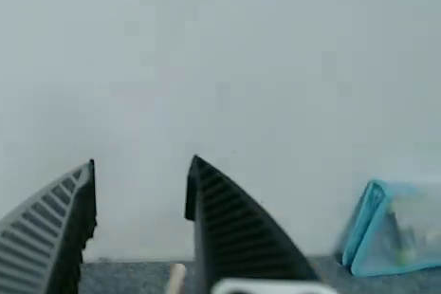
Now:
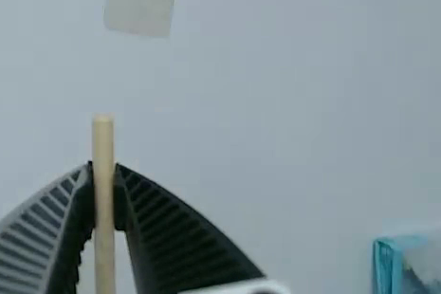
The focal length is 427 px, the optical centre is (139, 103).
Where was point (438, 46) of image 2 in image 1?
out of view
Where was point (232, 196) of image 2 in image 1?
[275, 78]
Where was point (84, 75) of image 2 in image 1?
out of view
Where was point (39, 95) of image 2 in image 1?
out of view
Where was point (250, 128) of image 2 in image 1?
[319, 12]
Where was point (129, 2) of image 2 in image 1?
out of view
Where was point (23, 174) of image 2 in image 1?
[70, 11]
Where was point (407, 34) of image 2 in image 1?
out of view
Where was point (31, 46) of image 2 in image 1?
out of view
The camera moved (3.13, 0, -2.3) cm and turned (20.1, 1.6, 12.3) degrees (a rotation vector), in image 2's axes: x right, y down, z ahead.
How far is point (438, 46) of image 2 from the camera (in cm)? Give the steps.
In image 1: out of view, so can't triangulate
Depth by eye: about 42.5 cm
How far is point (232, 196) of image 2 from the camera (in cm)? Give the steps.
In image 1: (275, 78)
Lens distortion: small
Without the rotation = (275, 78) rotated by (-20.1, -1.6, -12.3) degrees = (274, 201)
Parallax in x = 274 - 232 = 42 px
Pixels from centre = 274 - 139 = 135 px
Depth = (focal length * move right - pixels from centre * move ahead) / parallax = (427 * 3.13 - 135 * (-2.3)) / 42 = (1336.51 - (-310.5)) / 42 = 1647.01 / 42 = 39.2 cm
